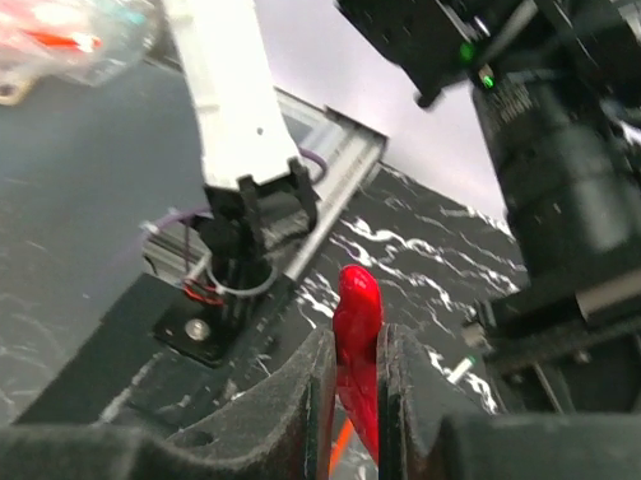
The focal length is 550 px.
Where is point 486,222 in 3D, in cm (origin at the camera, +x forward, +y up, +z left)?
(69.9, 2.3, -21.5)

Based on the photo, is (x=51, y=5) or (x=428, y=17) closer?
(x=428, y=17)

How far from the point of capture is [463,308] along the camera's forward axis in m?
0.596

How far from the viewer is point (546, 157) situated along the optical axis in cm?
21.1

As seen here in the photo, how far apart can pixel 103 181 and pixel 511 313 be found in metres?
0.516

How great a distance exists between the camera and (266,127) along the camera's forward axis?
43.8cm

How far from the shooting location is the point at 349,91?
74.7 cm

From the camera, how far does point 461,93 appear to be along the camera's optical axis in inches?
26.14

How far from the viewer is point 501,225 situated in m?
0.700

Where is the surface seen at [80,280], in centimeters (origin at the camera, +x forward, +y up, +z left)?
(53.0, -3.8, 21.5)

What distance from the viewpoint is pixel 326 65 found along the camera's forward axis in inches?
28.91

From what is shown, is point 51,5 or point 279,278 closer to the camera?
point 279,278

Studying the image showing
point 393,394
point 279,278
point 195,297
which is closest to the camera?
point 393,394

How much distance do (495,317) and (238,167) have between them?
0.271 m

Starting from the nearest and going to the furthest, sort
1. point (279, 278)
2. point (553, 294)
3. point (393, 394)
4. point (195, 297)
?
point (393, 394) < point (553, 294) < point (195, 297) < point (279, 278)

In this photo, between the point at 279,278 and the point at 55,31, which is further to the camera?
the point at 55,31

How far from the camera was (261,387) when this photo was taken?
97mm

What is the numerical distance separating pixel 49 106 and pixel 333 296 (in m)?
0.392

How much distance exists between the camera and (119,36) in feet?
2.419

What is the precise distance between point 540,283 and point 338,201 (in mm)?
476

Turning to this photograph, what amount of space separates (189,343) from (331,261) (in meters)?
0.177

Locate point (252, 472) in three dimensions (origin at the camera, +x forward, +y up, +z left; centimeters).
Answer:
(4.8, -2.0, 0.6)

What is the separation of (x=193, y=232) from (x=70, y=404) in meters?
0.206
